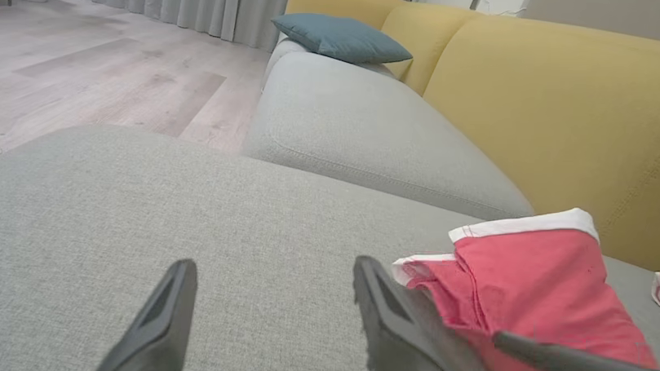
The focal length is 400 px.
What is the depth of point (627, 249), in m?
0.657
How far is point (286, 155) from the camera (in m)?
0.671
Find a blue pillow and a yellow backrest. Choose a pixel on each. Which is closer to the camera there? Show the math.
Blue pillow: at (339, 37), depth ≈ 161.5 cm
Yellow backrest: at (606, 112), depth ≈ 69.1 cm
Comparison: 69.1 < 161.5
Closer to the camera: yellow backrest
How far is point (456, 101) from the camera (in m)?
1.292
